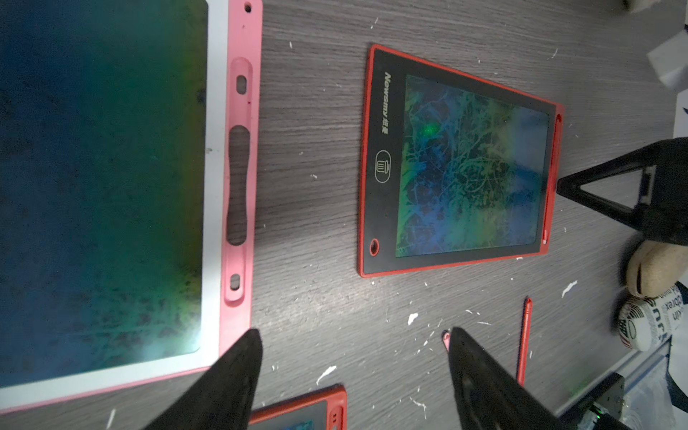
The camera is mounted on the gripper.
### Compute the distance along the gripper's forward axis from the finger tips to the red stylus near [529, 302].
Measured along the approach axis, the fingertips are short of the red stylus near [529, 302] by 12 cm.

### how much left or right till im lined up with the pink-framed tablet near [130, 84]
To line the gripper up with the pink-framed tablet near [130, 84], it needs to move 10 cm to the left.

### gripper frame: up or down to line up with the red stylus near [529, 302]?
In the gripper frame, pointing straight at the red stylus near [529, 302] requires the gripper to move down.

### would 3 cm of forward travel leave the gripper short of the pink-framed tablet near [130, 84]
Yes.

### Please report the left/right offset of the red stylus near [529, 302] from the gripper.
Seen from the wrist camera, the red stylus near [529, 302] is offset from the fingertips by 19 cm to the right.

